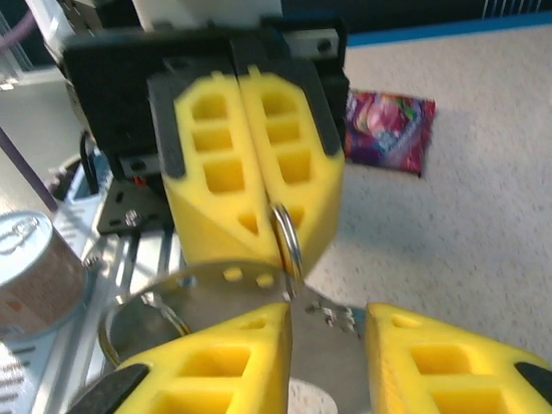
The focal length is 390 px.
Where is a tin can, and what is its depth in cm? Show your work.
Position in the image: (43, 276)
Opposite edges: (43, 215), (43, 331)
Span in pixels = 331 - 215 = 116 px
Actual span ≈ 8.7 cm
Depth = focal length × actual span / span in pixels = 390 × 8.7 / 116 = 29.2 cm
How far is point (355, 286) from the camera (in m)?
0.317
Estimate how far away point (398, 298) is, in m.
0.307
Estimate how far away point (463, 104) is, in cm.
50.8
